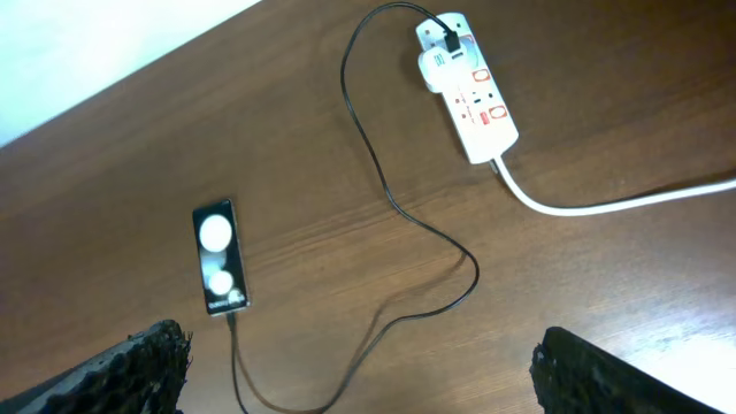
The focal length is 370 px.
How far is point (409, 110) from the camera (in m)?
0.523
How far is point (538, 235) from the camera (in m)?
0.453
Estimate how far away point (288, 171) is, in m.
0.556
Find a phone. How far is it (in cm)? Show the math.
Position in the image: (213, 217)
Edge pixels: (210, 205), (229, 312)
Span in pixels = √((229 - 210)² + (312 - 205)²) = 109 px
Physical span ≈ 16.3 cm
Depth = focal length × physical span / span in pixels = 370 × 16.3 / 109 = 55.3 cm
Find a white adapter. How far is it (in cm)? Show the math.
Position in the image: (455, 73)
Edge pixels: (443, 97), (490, 75)
Span in pixels = √((490 - 443)² + (97 - 75)²) = 52 px
Physical span ≈ 6.5 cm
Depth = focal length × physical span / span in pixels = 370 × 6.5 / 52 = 46.2 cm
